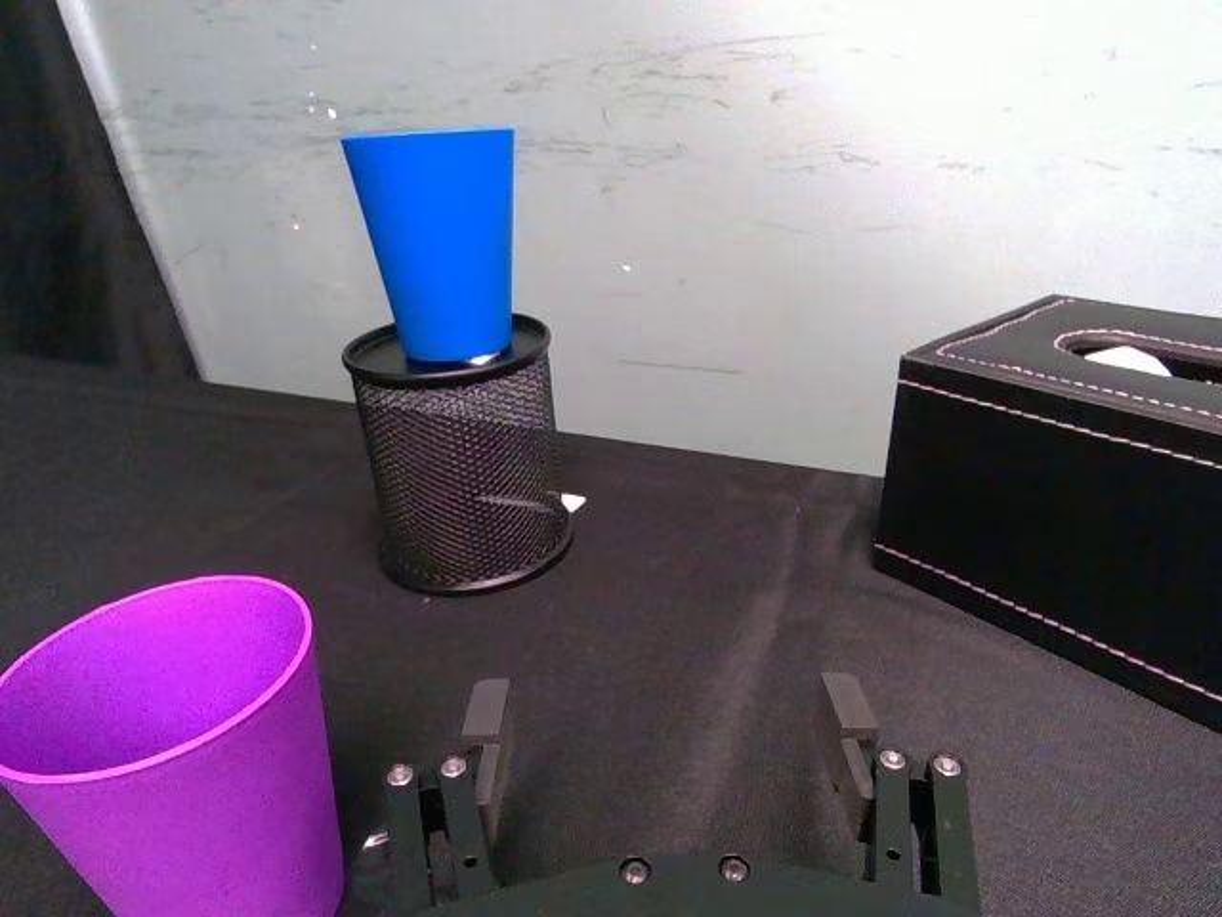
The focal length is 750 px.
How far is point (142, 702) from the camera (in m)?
0.184
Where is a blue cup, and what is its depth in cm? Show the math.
Position in the image: (436, 239)
Edges: (374, 252), (513, 246)
Size in pixels = sqrt((513 - 374)^2 + (252 - 246)^2) = 139 px
True size ≈ 5.2 cm
Distance = focal length * true size / size in pixels = 750 * 5.2 / 139 = 28.1 cm
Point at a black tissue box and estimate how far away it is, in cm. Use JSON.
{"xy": [1070, 480], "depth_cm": 24.4}
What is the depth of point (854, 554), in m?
0.331
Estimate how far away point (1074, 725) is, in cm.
23.7
